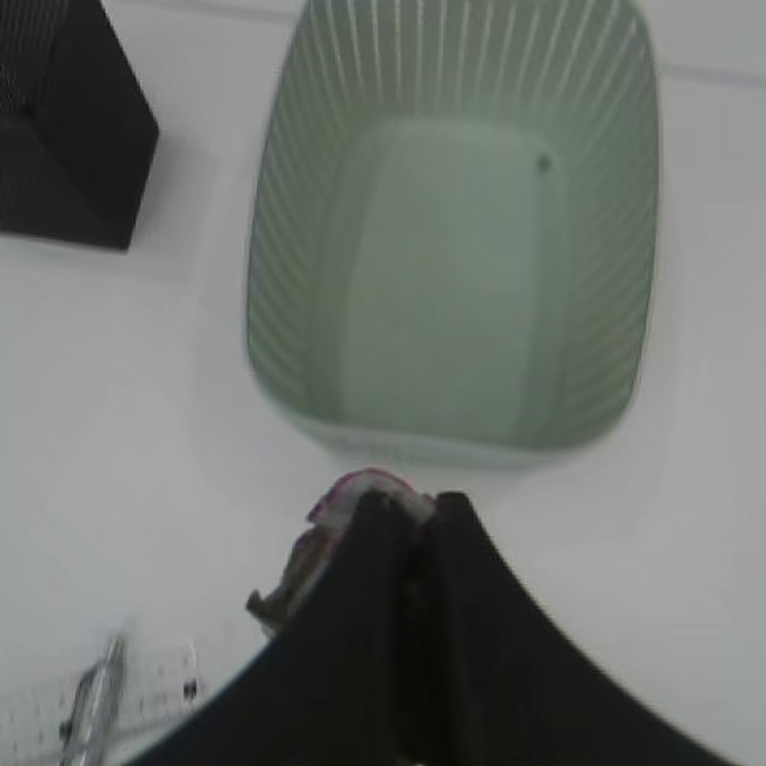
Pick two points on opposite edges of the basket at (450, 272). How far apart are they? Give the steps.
Actual size ≈ 15.7 cm
Opposite edges: (254, 219), (655, 235)
Apparent size = √((655 − 254)² + (235 − 219)²) = 401 px
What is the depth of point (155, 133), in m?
0.411
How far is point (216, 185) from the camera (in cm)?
40.9
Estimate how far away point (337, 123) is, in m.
0.392
